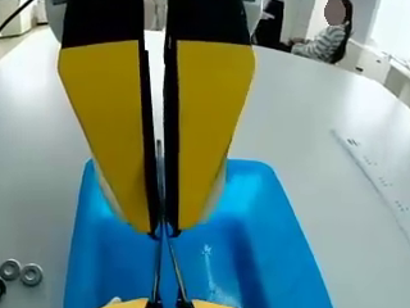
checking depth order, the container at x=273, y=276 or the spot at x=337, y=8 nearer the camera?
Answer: The container at x=273, y=276
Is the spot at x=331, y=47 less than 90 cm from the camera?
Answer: No
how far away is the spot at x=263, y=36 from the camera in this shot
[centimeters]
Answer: 223.3 cm
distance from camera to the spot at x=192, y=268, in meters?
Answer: 0.163 m
